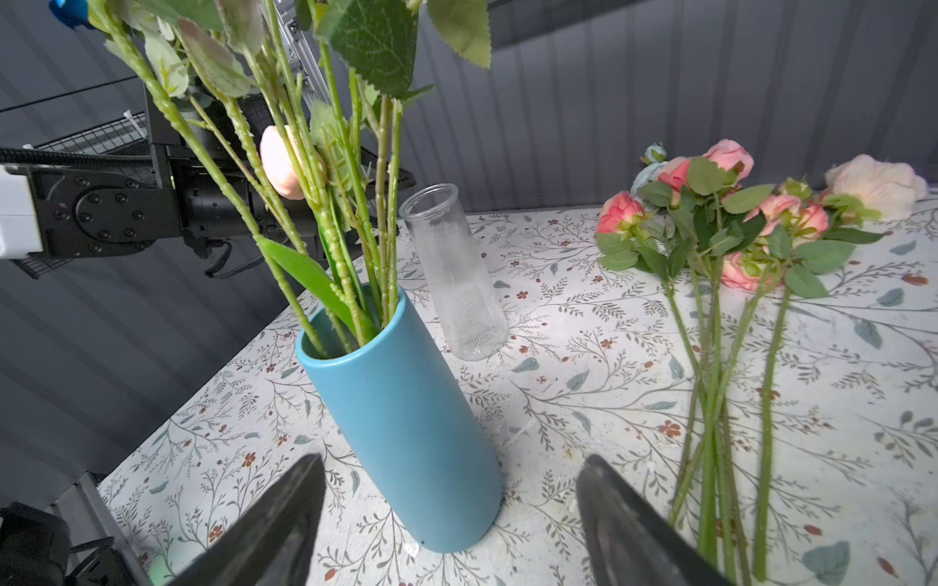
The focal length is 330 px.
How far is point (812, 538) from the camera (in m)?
0.22
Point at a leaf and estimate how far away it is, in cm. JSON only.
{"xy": [825, 560], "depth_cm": 21.1}
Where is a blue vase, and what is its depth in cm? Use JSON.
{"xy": [389, 387], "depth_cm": 18.3}
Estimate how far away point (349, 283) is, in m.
0.18
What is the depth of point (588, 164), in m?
0.61
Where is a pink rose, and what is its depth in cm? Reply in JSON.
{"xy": [623, 212], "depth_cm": 49.2}
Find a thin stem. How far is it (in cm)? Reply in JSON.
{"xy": [786, 298], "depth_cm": 34.4}
